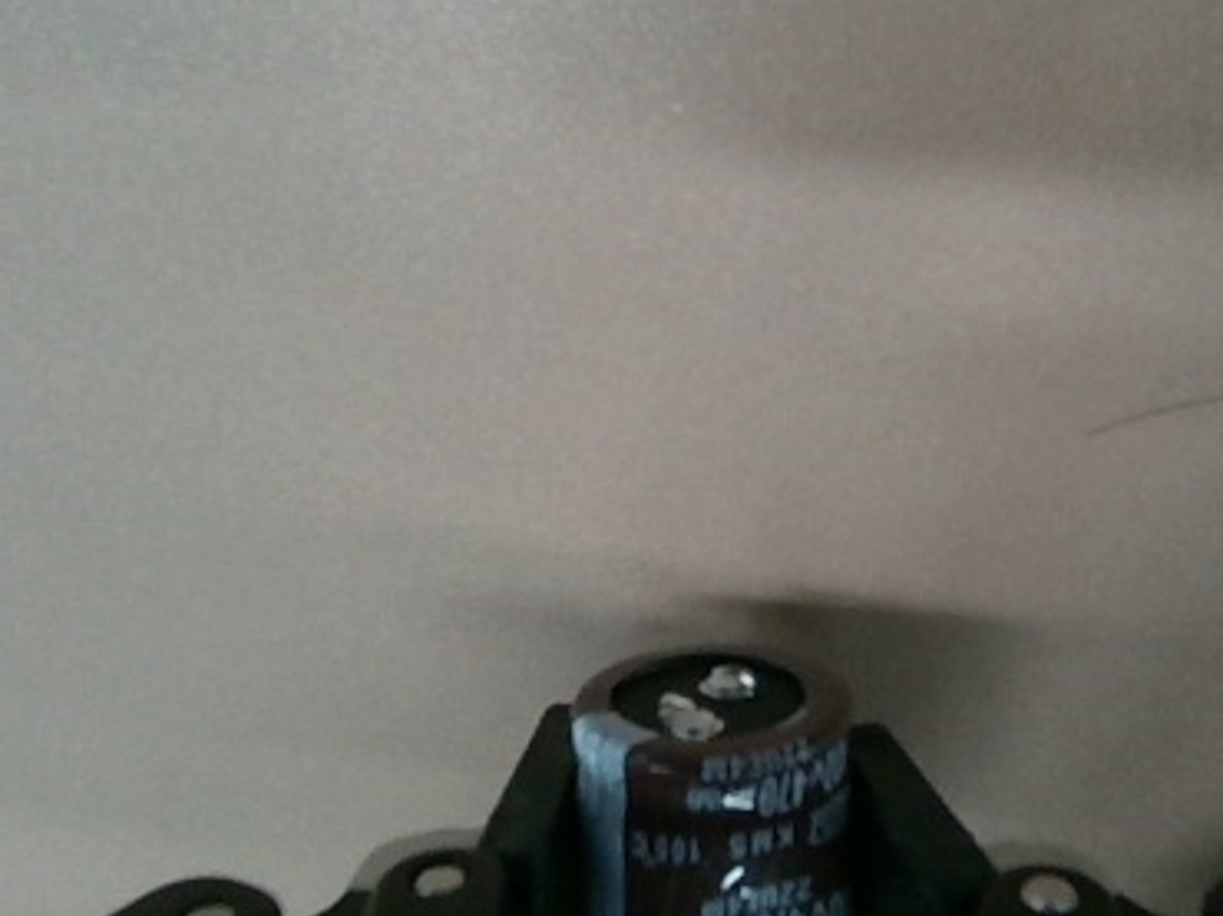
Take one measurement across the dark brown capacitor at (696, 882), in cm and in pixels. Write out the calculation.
Actual span ≈ 2.7 cm
Endpoints: (586, 882), (847, 882)
Span in the image = 847 − 586 = 261 px
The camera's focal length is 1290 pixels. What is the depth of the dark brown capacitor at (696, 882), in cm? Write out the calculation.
Distance from the camera = focal length × actual span / span in the image = 1290 × 2.7 / 261 = 13.3 cm
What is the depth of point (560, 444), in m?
0.162
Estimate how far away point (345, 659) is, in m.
0.176
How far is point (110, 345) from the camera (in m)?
0.167
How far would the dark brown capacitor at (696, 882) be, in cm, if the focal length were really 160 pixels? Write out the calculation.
Distance from the camera = focal length × actual span / span in the image = 160 × 2.7 / 261 = 1.7 cm
